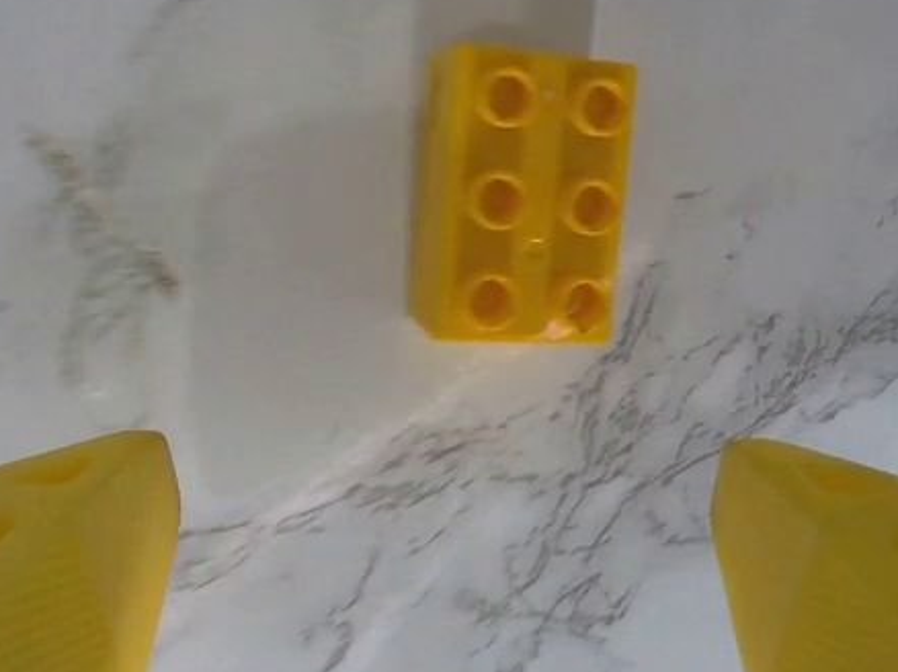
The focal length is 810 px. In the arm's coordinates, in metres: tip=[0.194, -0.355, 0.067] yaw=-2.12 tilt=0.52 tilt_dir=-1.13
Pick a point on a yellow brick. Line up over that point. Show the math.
Yellow brick: pixel (523, 193)
Spot straight below the gripper: (359, 365)
Gap right in the picture ~ 0.021 m
Gap up in the picture ~ 0.033 m
Picture right, in the arm's axes = (cos(yaw), sin(yaw)) = (cos(-2.12), sin(-2.12)) = (-0.522, -0.853)
Picture up, in the arm's axes = (-sin(yaw), cos(yaw)) = (0.853, -0.522)
Move = gap right * picture right + gap up * picture up = 0.021 * (-0.522, -0.853) + 0.033 * (0.853, -0.522) = (0.017, -0.035) m
New position = tip + move = (0.194, -0.355) + (0.017, -0.035) = (0.211, -0.390) m
Length of the move = sqrt(0.017**2 + (-0.035)**2) = 0.039 m
Lined up before the move (within 0.02 m)? 0.039 >= 0.02, so no
